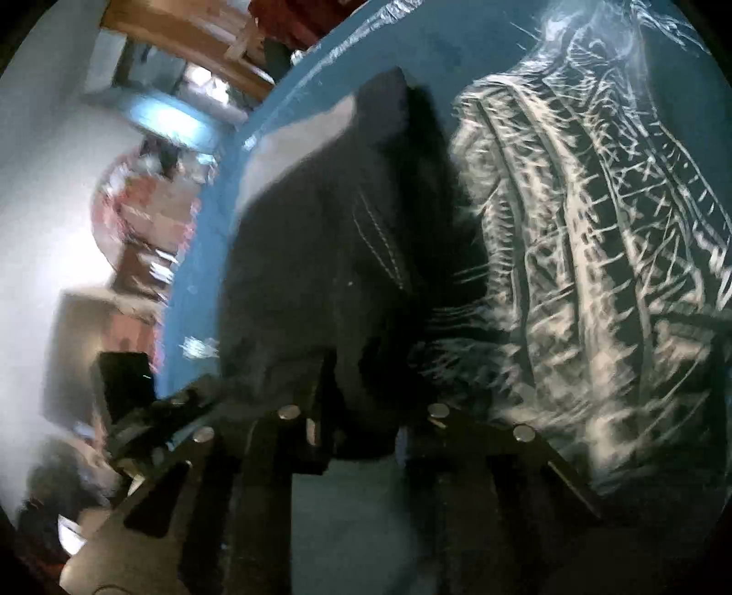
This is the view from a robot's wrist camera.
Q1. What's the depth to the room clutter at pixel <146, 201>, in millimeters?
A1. It's about 1383 millimeters away.

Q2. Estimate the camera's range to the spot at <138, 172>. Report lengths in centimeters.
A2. I'd say 141.6 centimeters.

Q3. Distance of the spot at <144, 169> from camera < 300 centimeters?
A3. yes

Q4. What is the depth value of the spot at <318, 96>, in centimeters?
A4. Approximately 34.6 centimeters.

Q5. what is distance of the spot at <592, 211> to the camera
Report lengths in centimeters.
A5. Maybe 6.9 centimeters.

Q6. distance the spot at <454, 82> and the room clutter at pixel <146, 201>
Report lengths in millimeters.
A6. roughly 1980 millimeters

